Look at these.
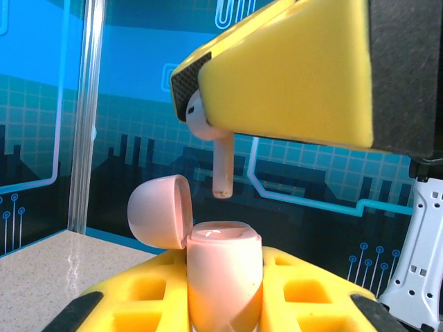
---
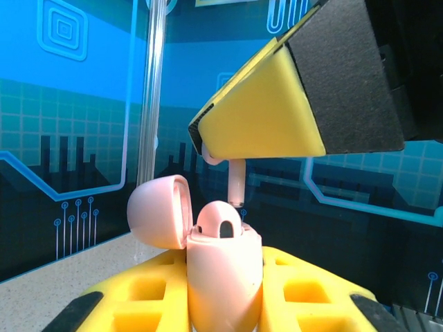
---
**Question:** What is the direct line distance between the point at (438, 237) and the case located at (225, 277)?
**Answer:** Around 691 mm.

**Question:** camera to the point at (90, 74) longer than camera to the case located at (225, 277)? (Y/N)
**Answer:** Y.

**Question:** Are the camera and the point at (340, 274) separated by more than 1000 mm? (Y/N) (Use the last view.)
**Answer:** N.

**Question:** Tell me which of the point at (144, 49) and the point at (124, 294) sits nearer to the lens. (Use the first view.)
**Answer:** Looks like the point at (124, 294).

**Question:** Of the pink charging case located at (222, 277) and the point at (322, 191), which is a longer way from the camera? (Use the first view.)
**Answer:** The point at (322, 191) is further away.

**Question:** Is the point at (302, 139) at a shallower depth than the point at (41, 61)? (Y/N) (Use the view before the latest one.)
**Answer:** Y.

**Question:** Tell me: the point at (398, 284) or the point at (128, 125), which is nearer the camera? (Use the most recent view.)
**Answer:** The point at (398, 284) is in front.

